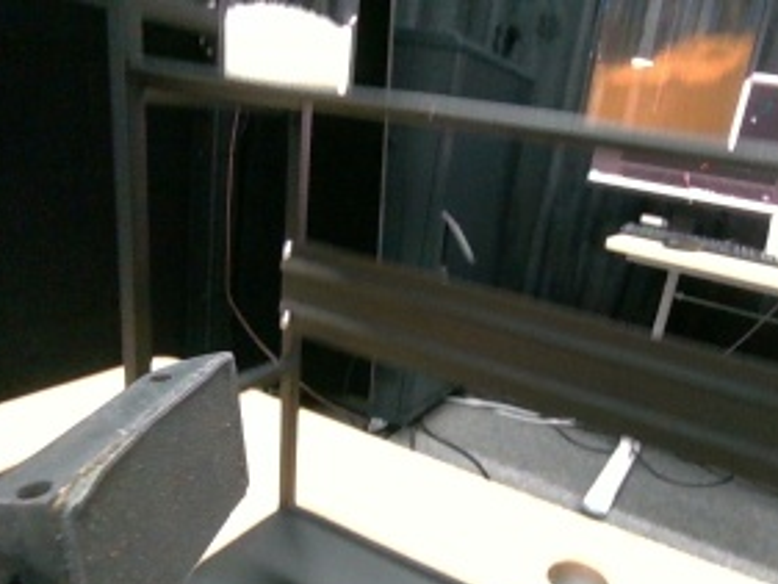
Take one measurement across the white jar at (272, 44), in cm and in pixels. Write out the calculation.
True size ≈ 5.5 cm
Opposite edges: (223, 39), (352, 53)
Apparent size = √((352 - 223)² + (53 - 39)²) = 130 px
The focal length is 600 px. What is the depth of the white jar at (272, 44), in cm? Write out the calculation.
Distance from the camera = focal length · true size / apparent size = 600 · 5.5 / 130 = 25.4 cm
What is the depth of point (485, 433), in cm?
208.7
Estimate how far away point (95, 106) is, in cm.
121.1
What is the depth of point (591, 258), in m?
2.187
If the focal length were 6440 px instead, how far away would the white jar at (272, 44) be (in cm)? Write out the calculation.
Distance from the camera = focal length · true size / apparent size = 6440 · 5.5 / 130 = 272.5 cm
